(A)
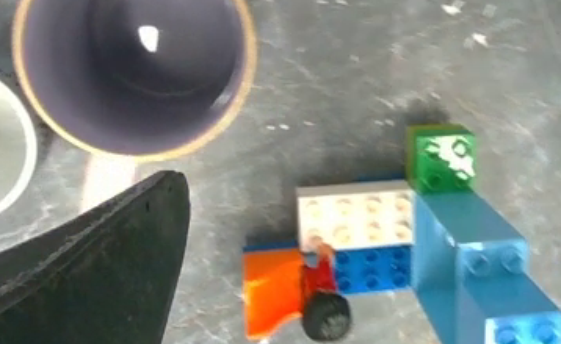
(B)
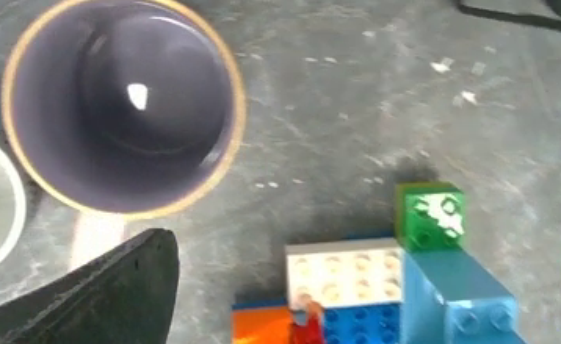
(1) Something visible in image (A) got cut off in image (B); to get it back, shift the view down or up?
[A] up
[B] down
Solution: [B]
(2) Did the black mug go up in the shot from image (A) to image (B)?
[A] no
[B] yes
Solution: [A]
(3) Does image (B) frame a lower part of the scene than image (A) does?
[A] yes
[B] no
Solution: [B]
